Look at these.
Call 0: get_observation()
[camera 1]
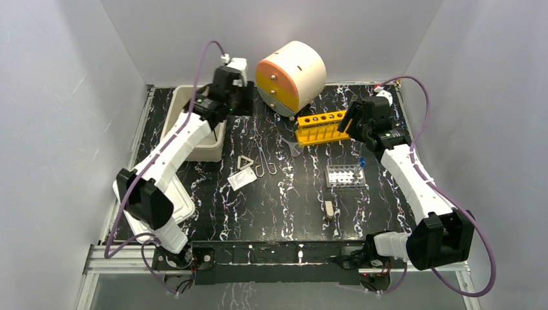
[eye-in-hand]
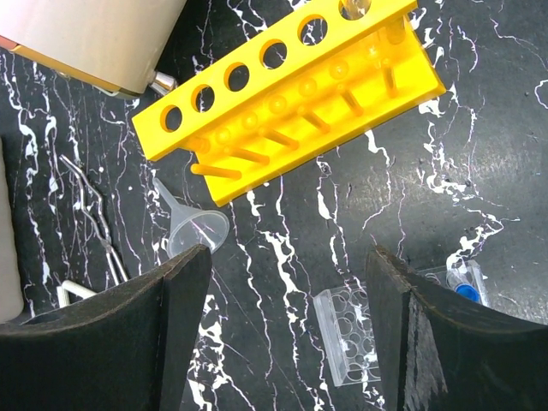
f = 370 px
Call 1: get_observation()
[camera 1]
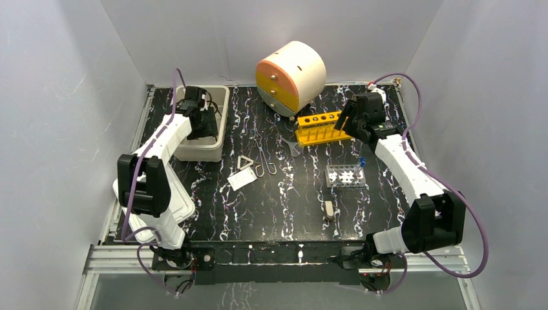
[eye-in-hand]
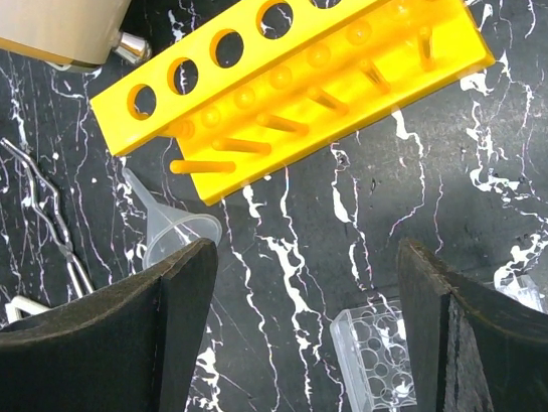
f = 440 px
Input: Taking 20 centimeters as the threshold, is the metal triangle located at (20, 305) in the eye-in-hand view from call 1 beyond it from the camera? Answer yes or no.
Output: Yes
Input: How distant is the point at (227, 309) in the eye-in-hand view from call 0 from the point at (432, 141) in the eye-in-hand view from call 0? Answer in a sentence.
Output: The direct distance between the point at (432, 141) in the eye-in-hand view from call 0 and the point at (227, 309) in the eye-in-hand view from call 0 works out to 25.4 centimeters.
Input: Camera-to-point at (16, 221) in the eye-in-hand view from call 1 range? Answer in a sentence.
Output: From the lens, the point at (16, 221) in the eye-in-hand view from call 1 is about 44.9 centimeters away.
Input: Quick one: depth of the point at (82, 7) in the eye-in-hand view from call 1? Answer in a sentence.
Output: The point at (82, 7) in the eye-in-hand view from call 1 has a depth from the camera of 26.6 centimeters.
